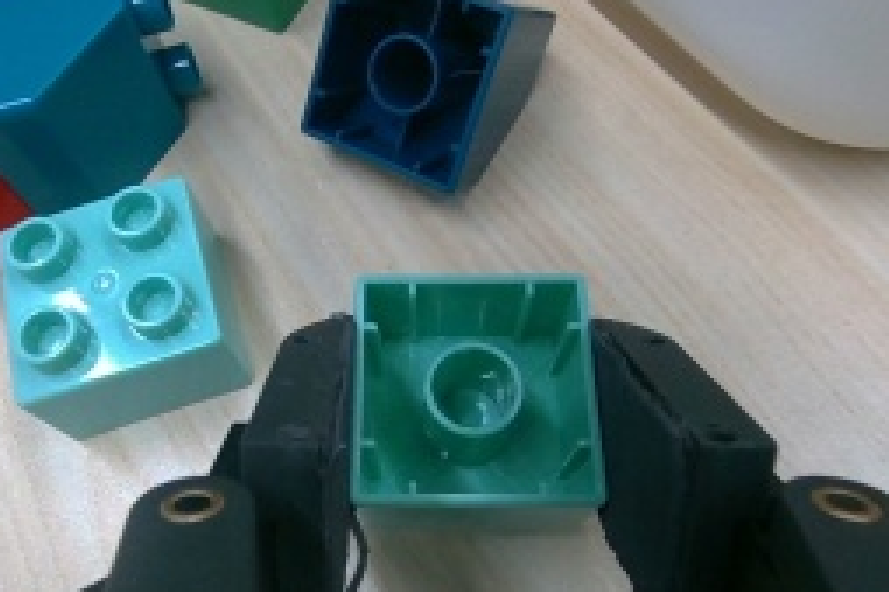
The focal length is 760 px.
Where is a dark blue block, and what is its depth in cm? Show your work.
Location: (435, 50)
Endpoints: (320, 49), (518, 108)
Apparent span = √((518 - 320)² + (108 - 49)²) = 207 px
Physical span ≈ 3.6 cm
Depth = focal length · physical span / apparent span = 760 · 3.6 / 207 = 13.2 cm
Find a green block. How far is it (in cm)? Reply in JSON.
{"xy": [474, 383], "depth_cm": 10.0}
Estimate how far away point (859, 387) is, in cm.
12.0
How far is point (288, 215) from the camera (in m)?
0.14
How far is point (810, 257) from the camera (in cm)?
13.0
